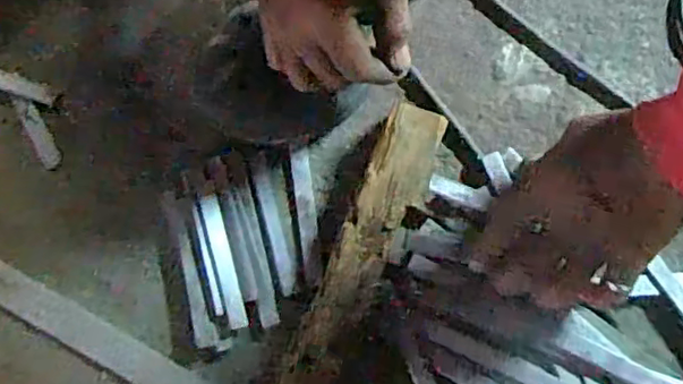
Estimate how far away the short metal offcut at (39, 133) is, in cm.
49.2
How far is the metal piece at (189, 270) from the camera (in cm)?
47.4
